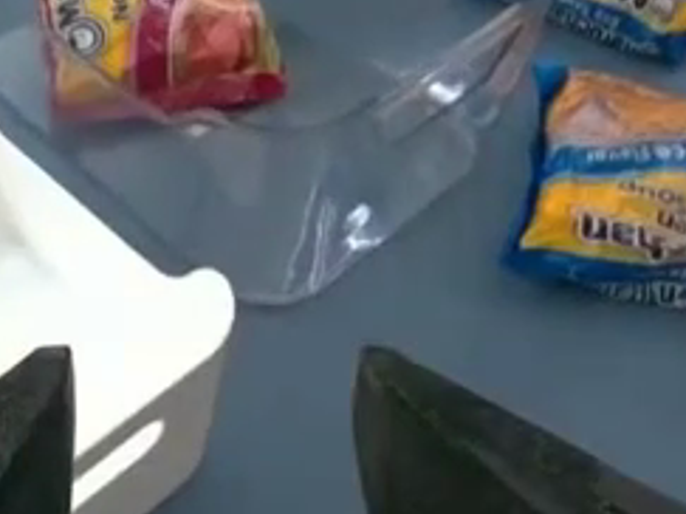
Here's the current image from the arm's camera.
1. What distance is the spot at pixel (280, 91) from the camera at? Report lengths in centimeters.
Somewhere near 44.1 cm.
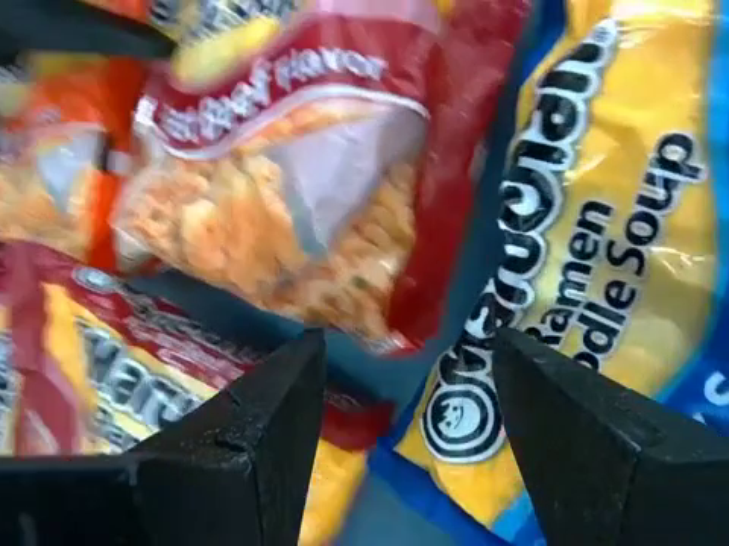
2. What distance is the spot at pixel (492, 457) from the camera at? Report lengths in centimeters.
Somewhere near 11.1 cm.
